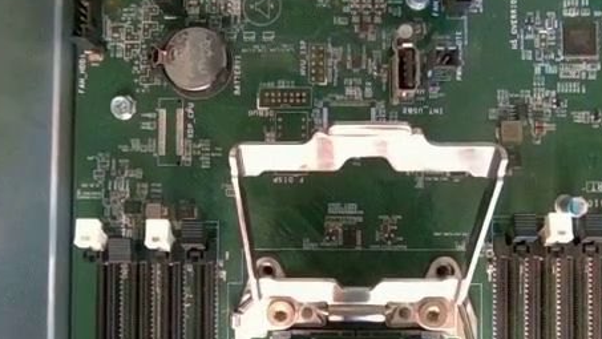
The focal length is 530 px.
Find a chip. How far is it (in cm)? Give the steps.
Pixel: (578, 31)
Edges: (580, 19), (580, 57)
Apparent size = 57 - 19 = 38 px
Actual size: about 1.2 cm
Depth = focal length * actual size / apparent size = 530 * 1.2 / 38 = 16.7 cm
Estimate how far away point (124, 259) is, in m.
0.15
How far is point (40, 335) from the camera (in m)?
0.15
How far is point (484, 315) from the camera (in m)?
0.16
